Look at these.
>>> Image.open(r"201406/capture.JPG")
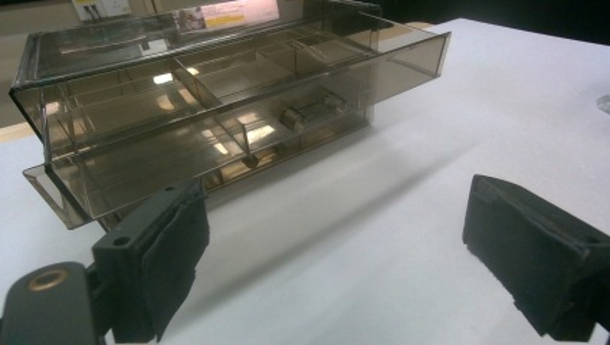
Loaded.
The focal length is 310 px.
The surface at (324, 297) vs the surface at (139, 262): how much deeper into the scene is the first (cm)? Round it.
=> Approx. 11 centimeters.
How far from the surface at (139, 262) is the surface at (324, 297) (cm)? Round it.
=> Approx. 12 centimeters.
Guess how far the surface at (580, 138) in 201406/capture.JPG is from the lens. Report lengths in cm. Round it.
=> Approx. 27 centimeters.
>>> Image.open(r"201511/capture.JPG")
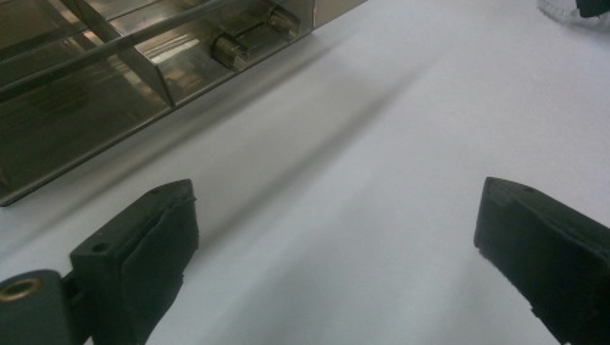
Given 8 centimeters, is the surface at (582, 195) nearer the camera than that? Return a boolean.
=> False
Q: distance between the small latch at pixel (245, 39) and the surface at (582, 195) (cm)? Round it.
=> Approx. 22 centimeters.
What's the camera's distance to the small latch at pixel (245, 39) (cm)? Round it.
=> Approx. 21 centimeters.
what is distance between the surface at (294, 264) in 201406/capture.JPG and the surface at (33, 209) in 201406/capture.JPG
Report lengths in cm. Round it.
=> Approx. 20 centimeters.
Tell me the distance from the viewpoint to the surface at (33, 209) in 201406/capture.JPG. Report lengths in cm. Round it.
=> Approx. 23 centimeters.
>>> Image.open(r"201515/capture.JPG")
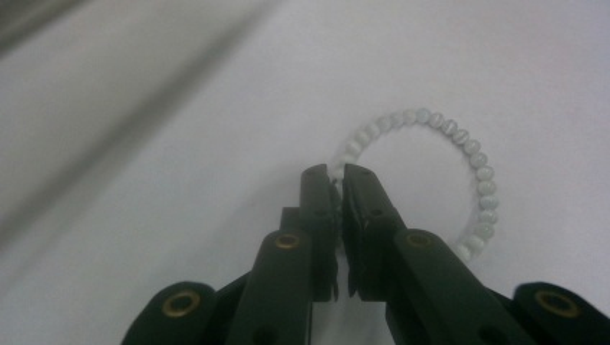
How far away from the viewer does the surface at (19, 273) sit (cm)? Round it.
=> Approx. 10 centimeters.
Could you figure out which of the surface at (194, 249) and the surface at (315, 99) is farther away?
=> The surface at (315, 99).
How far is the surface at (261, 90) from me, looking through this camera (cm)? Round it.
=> Approx. 13 centimeters.
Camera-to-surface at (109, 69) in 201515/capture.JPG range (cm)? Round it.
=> Approx. 13 centimeters.
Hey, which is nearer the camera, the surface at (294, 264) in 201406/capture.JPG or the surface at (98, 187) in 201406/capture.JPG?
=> The surface at (98, 187) in 201406/capture.JPG.
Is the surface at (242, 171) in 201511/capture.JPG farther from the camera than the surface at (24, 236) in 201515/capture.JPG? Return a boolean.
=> True
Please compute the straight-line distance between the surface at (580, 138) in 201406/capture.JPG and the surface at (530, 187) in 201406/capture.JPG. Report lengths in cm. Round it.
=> Approx. 10 centimeters.
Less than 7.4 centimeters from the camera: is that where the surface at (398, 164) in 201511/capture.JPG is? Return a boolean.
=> False
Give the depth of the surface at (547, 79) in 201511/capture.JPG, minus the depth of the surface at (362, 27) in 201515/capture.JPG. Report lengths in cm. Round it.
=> 8 centimeters.
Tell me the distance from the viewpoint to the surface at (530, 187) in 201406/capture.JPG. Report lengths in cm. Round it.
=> Approx. 23 centimeters.
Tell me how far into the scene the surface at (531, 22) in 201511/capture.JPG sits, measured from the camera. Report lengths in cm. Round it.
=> Approx. 27 centimeters.
